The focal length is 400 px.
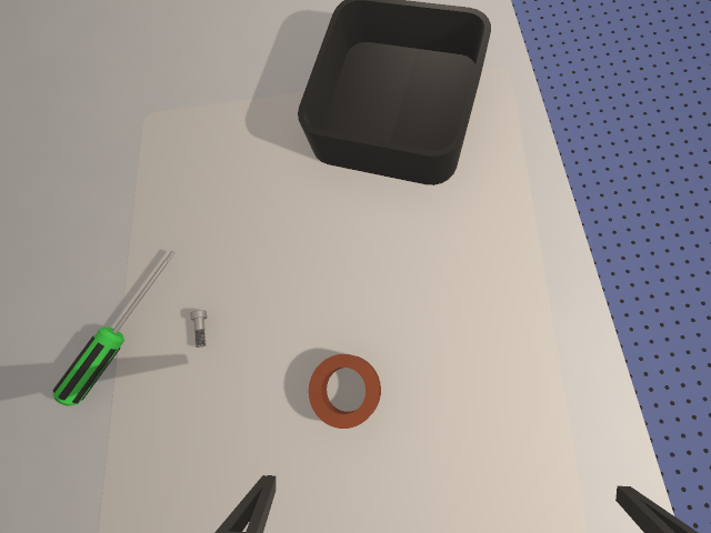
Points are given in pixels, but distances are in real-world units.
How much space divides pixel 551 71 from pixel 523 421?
3.409 feet

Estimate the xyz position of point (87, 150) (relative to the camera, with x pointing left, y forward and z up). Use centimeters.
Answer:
(26.5, 39.3, 11.5)

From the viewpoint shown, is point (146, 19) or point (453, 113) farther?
point (146, 19)

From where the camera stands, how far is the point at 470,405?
0.939ft

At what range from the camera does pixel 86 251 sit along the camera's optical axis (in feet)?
1.194

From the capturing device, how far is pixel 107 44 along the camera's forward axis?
42.4cm

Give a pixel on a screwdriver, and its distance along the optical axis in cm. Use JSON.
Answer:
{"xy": [97, 354], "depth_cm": 31.5}

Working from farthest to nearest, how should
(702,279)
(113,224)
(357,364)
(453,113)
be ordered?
(702,279) → (113,224) → (453,113) → (357,364)

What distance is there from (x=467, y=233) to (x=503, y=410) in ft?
0.440

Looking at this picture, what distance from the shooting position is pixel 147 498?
0.991 feet

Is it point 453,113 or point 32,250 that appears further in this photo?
point 32,250

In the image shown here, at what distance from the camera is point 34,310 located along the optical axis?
0.356 m

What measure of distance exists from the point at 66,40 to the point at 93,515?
471 mm

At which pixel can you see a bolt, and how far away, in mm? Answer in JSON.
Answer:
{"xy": [199, 327], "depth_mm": 320}

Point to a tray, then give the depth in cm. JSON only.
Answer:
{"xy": [396, 88], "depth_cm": 35.7}

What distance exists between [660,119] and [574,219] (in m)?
0.911

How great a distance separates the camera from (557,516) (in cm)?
26.2

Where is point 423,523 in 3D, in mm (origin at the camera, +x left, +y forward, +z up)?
(-47, 272, -176)

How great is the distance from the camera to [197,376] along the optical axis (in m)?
0.320

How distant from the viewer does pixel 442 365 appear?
29.6 cm
